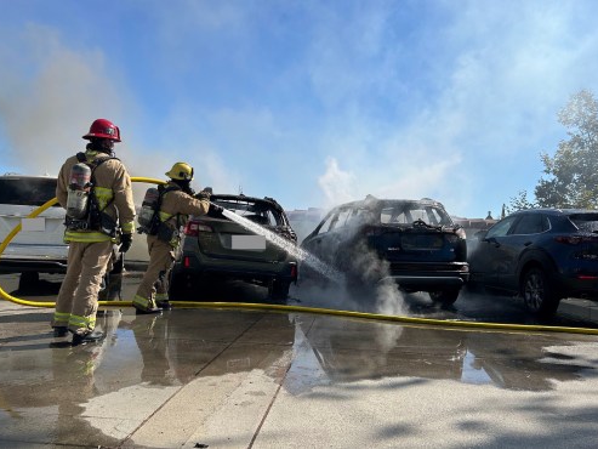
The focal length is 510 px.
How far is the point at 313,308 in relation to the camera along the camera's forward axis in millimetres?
5950

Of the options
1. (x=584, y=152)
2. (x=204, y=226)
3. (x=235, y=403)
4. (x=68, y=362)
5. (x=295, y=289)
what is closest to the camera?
(x=235, y=403)

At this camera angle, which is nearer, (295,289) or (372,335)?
(372,335)

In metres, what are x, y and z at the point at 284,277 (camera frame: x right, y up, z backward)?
(-0.18, -0.66, -6.33)

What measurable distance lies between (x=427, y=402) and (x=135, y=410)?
1.74 metres

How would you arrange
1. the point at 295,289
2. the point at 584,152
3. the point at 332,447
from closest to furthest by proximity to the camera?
the point at 332,447 → the point at 295,289 → the point at 584,152

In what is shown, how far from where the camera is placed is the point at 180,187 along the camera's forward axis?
5.54m

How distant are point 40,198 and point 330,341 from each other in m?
4.45

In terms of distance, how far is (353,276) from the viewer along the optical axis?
21.2 ft

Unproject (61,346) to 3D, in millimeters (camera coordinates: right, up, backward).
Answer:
(-1977, -1016, -4275)

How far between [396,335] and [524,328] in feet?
4.61

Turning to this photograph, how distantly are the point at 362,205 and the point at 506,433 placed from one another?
4200 mm

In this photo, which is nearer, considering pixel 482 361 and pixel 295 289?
pixel 482 361

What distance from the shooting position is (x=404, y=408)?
118 inches

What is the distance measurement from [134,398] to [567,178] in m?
17.9

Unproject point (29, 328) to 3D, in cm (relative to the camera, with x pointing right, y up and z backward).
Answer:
(-260, -101, -498)

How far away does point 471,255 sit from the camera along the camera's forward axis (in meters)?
8.10

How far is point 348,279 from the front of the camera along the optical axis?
6545 millimetres

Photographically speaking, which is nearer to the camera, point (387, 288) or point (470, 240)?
point (387, 288)

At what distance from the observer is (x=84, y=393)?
314 cm

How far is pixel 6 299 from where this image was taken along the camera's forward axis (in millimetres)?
5901

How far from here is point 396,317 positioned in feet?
18.2

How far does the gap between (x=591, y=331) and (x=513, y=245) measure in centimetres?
195
